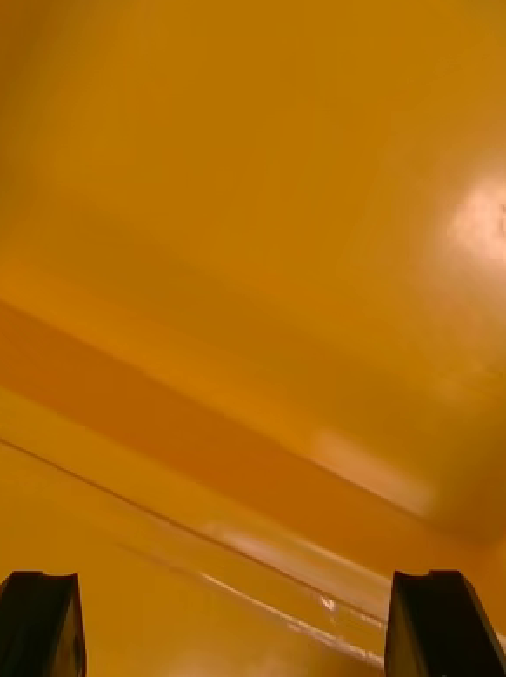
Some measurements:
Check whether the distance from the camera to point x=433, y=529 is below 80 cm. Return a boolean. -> true
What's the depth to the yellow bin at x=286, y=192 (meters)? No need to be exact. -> 0.27 m
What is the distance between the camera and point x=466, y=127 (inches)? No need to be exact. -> 11 in
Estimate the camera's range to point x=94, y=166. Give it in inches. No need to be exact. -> 10 in
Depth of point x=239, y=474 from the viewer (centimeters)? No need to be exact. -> 26 cm
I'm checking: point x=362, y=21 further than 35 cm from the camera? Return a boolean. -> false
